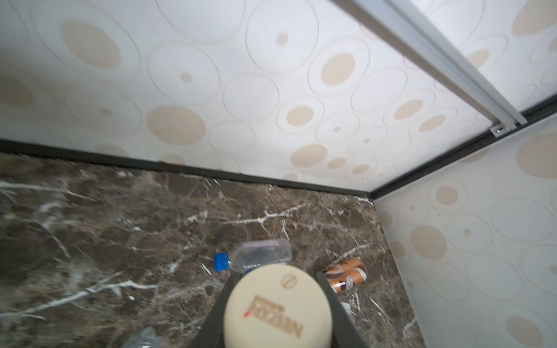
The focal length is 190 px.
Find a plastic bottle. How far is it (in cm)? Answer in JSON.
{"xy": [256, 254], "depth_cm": 39.1}
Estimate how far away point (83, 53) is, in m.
0.258
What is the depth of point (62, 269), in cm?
29.0
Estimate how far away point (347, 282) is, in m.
0.467
